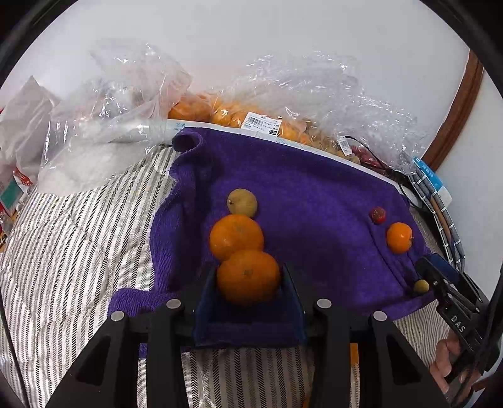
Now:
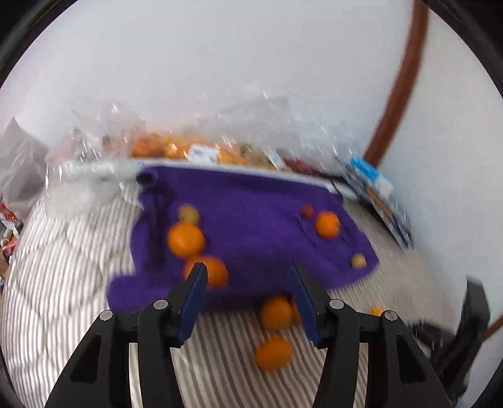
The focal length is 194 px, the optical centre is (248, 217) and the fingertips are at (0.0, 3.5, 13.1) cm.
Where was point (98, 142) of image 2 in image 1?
[126, 95]
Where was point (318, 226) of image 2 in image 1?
[389, 235]
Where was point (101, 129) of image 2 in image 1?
[130, 78]
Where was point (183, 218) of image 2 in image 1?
[232, 202]
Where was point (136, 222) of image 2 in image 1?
[166, 201]
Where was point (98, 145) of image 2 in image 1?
[126, 100]
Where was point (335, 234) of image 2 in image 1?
[406, 248]
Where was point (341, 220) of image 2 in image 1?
[412, 230]
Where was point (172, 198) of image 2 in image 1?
[218, 173]
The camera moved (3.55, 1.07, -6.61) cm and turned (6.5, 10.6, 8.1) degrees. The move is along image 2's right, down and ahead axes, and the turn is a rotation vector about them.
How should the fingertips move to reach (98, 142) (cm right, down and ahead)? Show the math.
Same point in image 1: (126, 95)
Lens distortion: too large to triangulate
Depth by eye ≈ 19.8 cm
Right of the camera ≈ -21.3 cm
Down from the camera ≈ -10.7 cm
From the fingertips = (right, down, depth) - fingertips = (-21.3, -10.7, 19.8) - (0.0, 3.5, 13.1) = (-21.3, -14.2, 6.7) cm
Between the fingers? no
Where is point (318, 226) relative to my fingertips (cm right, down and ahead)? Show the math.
Same point in image 1: (389, 235)
Lens distortion: too large to triangulate
Depth by eye ≈ 29.4 cm
Right of the camera ≈ 11.1 cm
Down from the camera ≈ 1.4 cm
From the fingertips = (right, down, depth) - fingertips = (11.1, 1.4, 29.4) - (0.0, 3.5, 13.1) = (11.1, -2.1, 16.3) cm
Between the fingers? no
